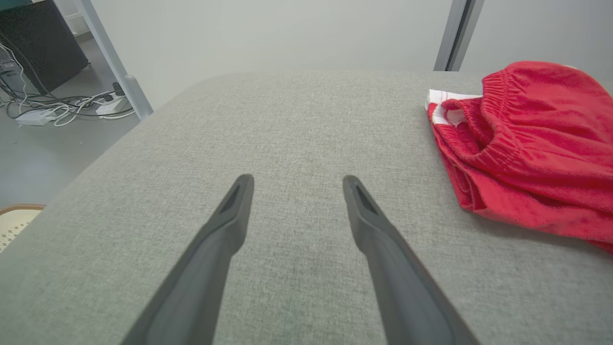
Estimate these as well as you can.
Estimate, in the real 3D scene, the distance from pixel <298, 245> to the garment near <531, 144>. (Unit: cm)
16.6 cm
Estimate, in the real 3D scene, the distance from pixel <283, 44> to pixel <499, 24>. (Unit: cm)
51.7 cm
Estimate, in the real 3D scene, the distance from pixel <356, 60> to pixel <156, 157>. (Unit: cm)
55.5 cm
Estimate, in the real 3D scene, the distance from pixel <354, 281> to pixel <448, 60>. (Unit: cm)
65.4 cm
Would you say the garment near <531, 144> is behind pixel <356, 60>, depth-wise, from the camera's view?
no
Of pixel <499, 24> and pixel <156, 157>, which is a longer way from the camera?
pixel <499, 24>
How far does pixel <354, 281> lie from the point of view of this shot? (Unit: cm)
13.7 cm
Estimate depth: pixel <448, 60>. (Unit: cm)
58.8 cm
